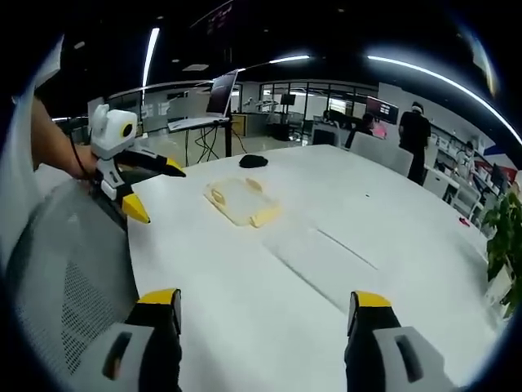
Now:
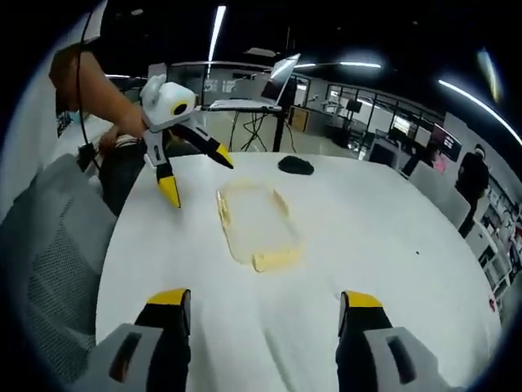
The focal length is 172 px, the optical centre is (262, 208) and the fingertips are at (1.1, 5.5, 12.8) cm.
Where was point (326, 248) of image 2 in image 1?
[297, 205]
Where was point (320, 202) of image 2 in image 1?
[282, 180]
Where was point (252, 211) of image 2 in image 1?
[235, 195]
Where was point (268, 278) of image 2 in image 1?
[265, 229]
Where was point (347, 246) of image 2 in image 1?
[311, 201]
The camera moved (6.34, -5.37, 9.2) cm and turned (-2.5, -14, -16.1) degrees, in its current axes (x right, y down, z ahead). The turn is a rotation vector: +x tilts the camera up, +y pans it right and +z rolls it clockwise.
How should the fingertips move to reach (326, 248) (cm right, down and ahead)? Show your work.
Same point in image 1: (297, 205)
Lens distortion: too large to triangulate
Depth ≈ 25.8 cm
Right of the camera ≈ 10.3 cm
Down from the camera ≈ 6.4 cm
Offset = (right, down, depth) - fingertips = (10.3, 6.4, 25.8) - (1.1, 5.5, 12.8) = (9.2, 0.9, 13.0) cm
If I closed now, would that point be between the fingertips? no
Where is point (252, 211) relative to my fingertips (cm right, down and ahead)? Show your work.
Same point in image 1: (235, 195)
Lens distortion: small
Without the rotation = (235, 195) rotated by (2.5, 14, 16.1) degrees = (282, 186)
Parallax in x = 282 - 252 = 30 px
Pixels from centre = 282 - 262 = 20 px
Depth = (focal length × move right - pixels from centre × move ahead) / parallax = (172 × 6.34 - 20 × 9.2) / 30 = (1090.48 - 184) / 30 = 906.48 / 30 = 30.2 cm
Right of the camera = (x - centre x) × depth / focal length = (252 - 262) × 30.2 / 172 = -1.8 cm
Down from the camera = (y - centre y) × depth / focal length = (211 - 208) × 30.2 / 172 = 0.5 cm
Offset = (right, down, depth) - fingertips = (-1.8, 0.5, 30.2) - (1.1, 5.5, 12.8) = (-2.9, -5.0, 17.4) cm
If I closed now, would that point be between the fingertips? no
